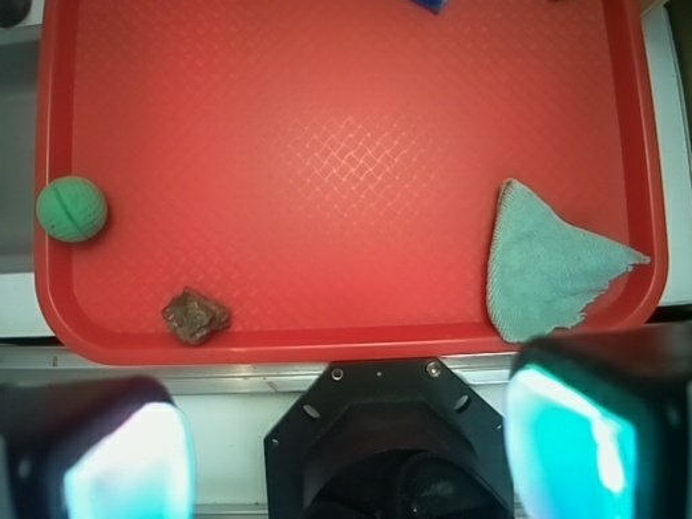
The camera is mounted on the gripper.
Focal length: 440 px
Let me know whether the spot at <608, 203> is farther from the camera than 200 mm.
Yes.

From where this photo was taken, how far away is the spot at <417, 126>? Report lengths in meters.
0.284

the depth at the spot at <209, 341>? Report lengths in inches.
10.7

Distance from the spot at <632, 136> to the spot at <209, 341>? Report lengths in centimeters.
30.6

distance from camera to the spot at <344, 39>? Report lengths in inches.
11.3

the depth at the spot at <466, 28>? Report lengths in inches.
11.3

